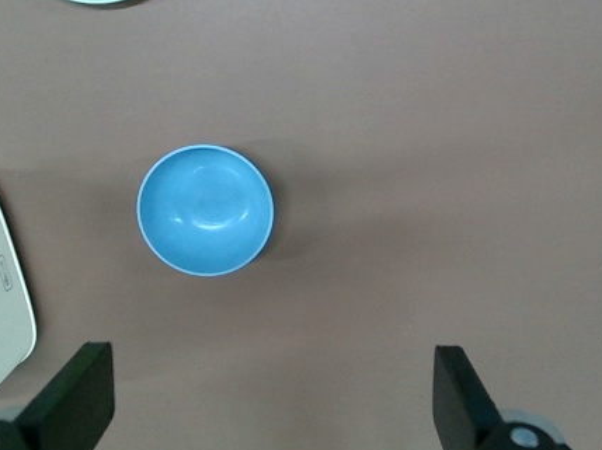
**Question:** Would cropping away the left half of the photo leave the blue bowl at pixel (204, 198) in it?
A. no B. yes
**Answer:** A. no

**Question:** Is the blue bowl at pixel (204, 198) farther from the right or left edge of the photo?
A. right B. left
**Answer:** A. right

